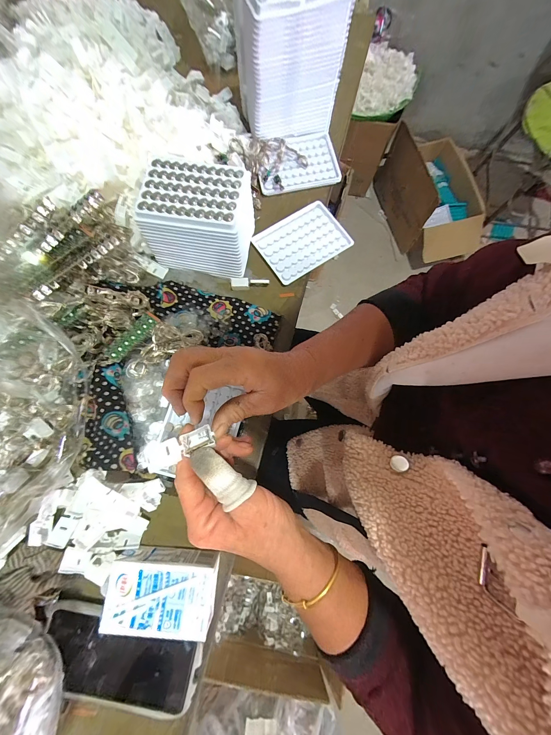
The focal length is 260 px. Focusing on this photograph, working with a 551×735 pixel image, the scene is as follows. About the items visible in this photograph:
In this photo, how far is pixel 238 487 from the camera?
208 millimetres

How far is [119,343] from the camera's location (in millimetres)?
325

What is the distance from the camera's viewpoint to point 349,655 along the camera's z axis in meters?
0.219

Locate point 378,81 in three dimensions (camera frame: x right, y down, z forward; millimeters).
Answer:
(368, -1023, 939)

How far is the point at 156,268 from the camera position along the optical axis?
389 millimetres

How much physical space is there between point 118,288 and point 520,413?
44.7 centimetres

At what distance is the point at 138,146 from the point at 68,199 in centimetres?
12.3

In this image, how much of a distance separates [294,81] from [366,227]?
994 mm

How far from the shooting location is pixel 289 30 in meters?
0.326

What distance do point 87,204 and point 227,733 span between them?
1.108m

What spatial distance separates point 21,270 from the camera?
30.7 centimetres

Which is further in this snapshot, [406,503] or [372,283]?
[372,283]

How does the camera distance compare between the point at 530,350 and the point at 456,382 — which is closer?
the point at 530,350

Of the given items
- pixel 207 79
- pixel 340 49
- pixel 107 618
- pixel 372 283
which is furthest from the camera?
pixel 372 283

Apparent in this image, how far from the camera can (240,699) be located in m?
0.644

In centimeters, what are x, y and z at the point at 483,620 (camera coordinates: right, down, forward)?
(12.4, 15.0, 15.6)

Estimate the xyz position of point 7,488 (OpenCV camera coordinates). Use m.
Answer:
(-0.307, 0.139, 0.302)

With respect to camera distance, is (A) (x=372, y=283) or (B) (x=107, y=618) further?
(A) (x=372, y=283)

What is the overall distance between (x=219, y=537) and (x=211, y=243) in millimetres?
327

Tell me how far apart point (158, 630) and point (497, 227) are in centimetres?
156.9

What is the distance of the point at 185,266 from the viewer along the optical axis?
0.388 m

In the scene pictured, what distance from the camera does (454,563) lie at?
18.3 cm

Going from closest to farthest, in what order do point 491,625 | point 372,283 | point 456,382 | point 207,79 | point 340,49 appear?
point 491,625 < point 456,382 < point 340,49 < point 207,79 < point 372,283
